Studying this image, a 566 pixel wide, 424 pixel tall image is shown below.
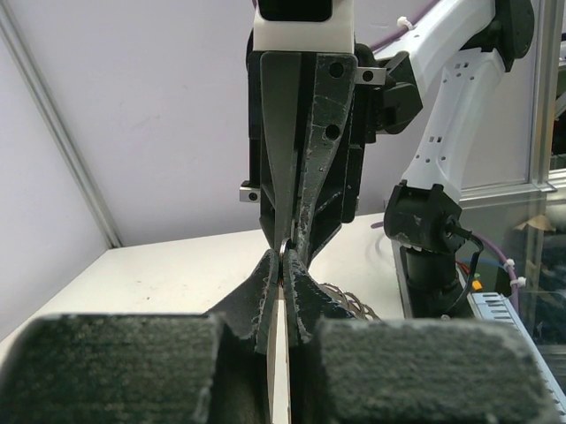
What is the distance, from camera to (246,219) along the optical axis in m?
0.856

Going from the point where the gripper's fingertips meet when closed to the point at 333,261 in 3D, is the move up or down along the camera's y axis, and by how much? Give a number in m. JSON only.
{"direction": "down", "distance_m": 0.061}

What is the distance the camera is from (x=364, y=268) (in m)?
0.561

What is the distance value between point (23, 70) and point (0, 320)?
54.1 cm

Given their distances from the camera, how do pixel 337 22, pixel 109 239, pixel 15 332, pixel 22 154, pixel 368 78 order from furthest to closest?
pixel 109 239
pixel 22 154
pixel 15 332
pixel 368 78
pixel 337 22

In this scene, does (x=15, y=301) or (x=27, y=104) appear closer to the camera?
(x=15, y=301)

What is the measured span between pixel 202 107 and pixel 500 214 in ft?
2.128

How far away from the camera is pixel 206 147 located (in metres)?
0.795

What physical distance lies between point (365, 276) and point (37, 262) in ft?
2.239

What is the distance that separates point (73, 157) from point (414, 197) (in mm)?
819

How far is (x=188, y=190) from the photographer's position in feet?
2.795

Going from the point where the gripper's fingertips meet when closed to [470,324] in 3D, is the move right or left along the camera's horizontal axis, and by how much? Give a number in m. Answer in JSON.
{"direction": "right", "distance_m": 0.018}

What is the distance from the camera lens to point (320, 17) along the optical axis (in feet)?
0.595

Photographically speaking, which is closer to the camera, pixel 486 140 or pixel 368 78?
pixel 368 78

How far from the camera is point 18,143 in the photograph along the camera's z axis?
2.421 ft

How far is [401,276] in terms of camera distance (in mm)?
514

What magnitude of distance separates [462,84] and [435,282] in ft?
0.827

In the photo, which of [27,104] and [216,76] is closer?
[216,76]

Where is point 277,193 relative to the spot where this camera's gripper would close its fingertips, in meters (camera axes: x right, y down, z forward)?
(-0.003, -0.029, 0.022)

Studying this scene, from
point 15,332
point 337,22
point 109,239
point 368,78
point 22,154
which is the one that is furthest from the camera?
point 109,239

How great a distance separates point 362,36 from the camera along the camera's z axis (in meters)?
0.657

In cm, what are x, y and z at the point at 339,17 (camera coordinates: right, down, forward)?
(2.9, -10.4, 18.1)

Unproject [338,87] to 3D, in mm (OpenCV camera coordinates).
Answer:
(29, -67, 181)

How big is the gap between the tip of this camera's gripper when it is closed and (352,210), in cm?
8.8

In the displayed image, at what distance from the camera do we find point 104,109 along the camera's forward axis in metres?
0.800

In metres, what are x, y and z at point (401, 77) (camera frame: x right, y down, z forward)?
(0.108, -0.126, 0.315)

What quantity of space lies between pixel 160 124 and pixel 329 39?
69.2cm
